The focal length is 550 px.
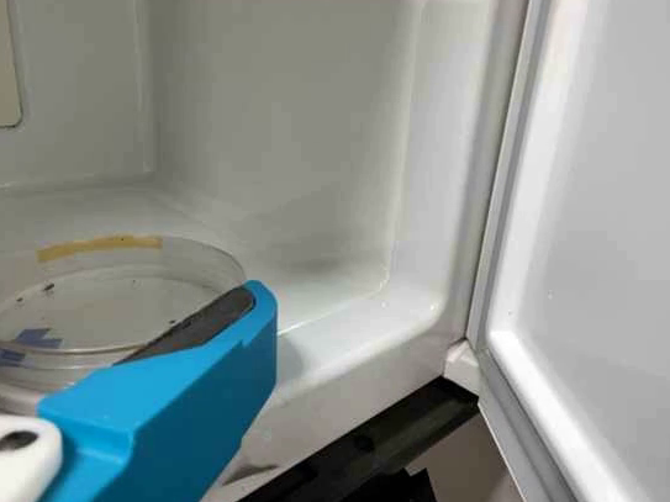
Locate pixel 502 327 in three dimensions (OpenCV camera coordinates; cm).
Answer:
(4.9, 2.2, 16.3)

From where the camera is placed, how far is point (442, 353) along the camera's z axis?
180 millimetres

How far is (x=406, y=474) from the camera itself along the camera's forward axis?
17.5 centimetres

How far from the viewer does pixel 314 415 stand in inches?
5.85

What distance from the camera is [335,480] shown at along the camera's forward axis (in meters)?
0.159

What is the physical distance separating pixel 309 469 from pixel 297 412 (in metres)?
0.026

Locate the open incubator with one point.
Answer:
(295, 117)

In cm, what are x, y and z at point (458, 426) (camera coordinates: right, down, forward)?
(3.9, 5.6, 18.0)

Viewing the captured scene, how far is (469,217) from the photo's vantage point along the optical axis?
0.163m

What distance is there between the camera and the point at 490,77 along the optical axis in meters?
0.149

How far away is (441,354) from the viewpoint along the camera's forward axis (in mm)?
180

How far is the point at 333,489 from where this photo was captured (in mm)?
157

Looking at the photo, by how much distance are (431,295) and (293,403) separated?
0.193 ft

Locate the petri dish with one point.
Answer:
(66, 316)
